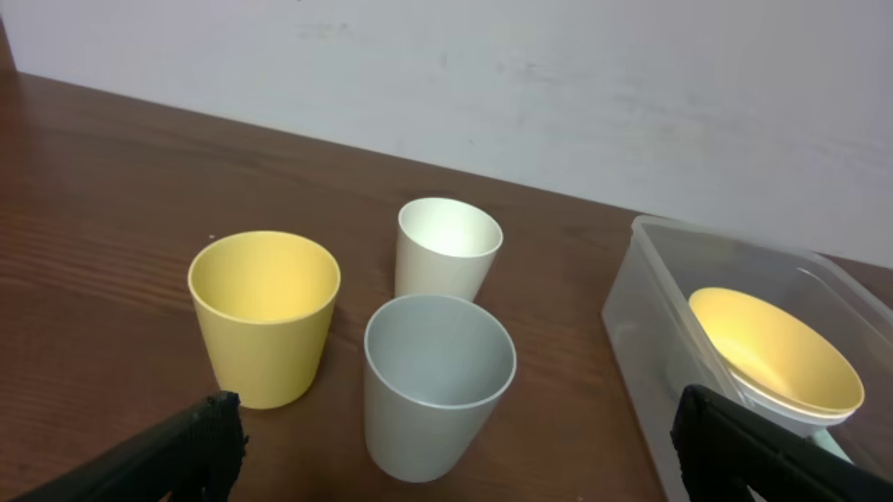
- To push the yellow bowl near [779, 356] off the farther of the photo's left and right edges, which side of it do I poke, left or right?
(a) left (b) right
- (b) right
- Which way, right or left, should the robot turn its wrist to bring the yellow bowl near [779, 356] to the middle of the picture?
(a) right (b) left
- (a) right
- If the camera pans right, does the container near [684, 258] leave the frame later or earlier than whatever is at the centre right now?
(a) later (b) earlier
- (a) later
